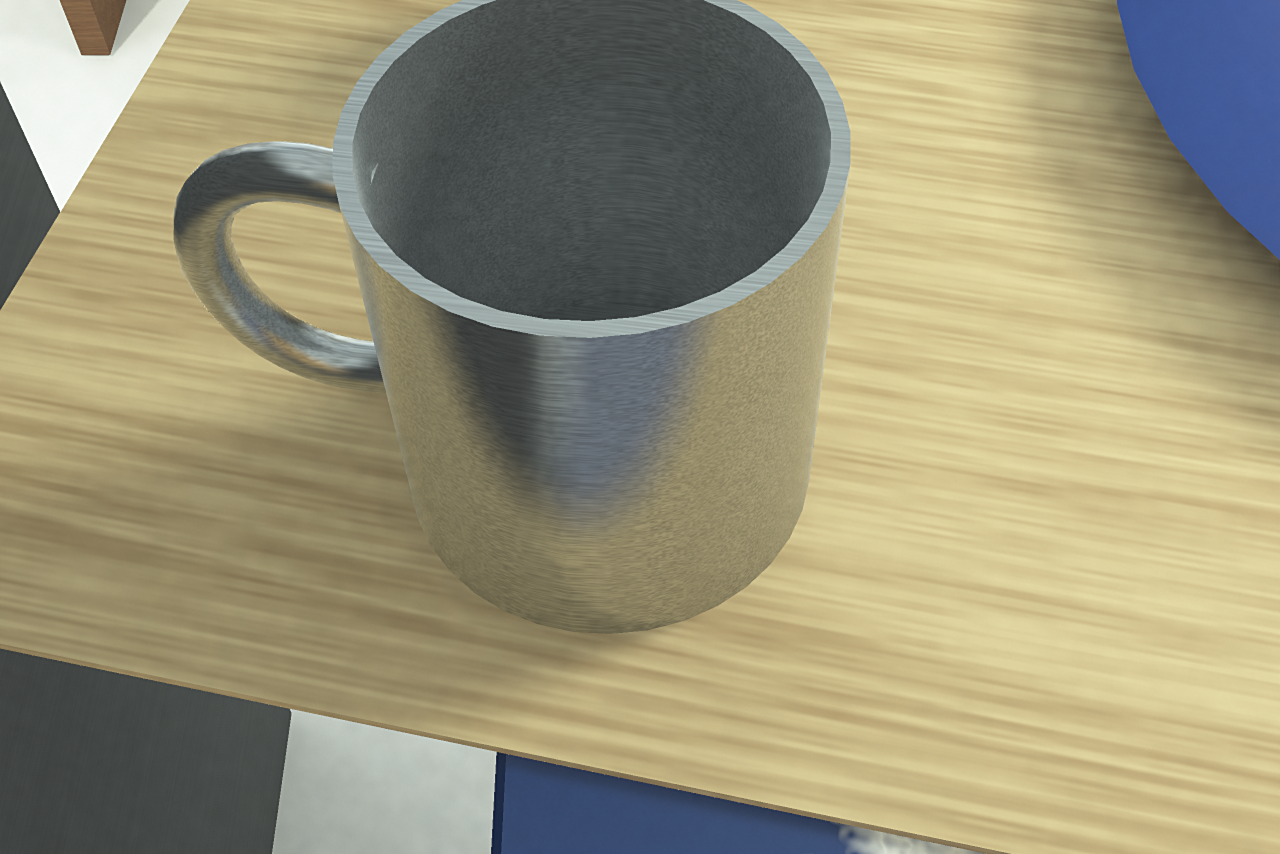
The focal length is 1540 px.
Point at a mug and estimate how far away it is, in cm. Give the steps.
Position in the image: (577, 223)
Opposite edges: (386, 49), (804, 498)
Apparent size = sqrt((804 - 386)^2 + (498 - 49)^2) = 613 px
Real size ≈ 10.9 cm
Distance = focal length * real size / apparent size = 1540 * 10.9 / 613 = 27.4 cm
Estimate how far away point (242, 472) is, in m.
0.304
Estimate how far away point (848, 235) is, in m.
0.339
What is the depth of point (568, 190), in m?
0.295
